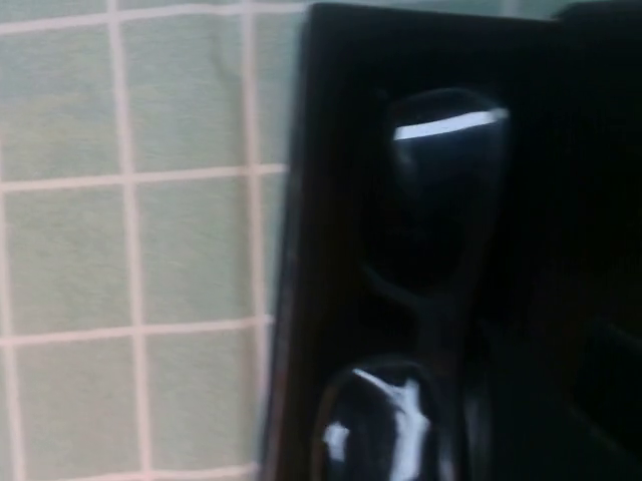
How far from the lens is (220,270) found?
206 mm

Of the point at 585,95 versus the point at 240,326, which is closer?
the point at 585,95

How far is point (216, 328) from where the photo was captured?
0.207m

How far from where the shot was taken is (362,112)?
0.160 meters

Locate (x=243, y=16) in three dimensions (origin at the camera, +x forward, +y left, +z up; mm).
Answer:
(198, 25, 77)

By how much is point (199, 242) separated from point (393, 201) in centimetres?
7.4

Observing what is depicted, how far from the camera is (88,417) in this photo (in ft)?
0.677

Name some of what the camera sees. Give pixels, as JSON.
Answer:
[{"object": "case", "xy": [321, 120]}]

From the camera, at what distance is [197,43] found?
7.82 inches

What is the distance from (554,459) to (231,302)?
14.8cm

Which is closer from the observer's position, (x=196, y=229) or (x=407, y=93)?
(x=407, y=93)

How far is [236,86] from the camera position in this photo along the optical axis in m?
0.200

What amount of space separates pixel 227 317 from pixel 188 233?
1.23 inches

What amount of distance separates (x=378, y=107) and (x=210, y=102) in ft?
0.220

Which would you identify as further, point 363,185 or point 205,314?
point 205,314

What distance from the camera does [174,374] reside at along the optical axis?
208 millimetres

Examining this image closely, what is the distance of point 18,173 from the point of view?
19.7 cm

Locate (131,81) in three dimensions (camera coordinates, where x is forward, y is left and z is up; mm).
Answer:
(198, 60, 56)
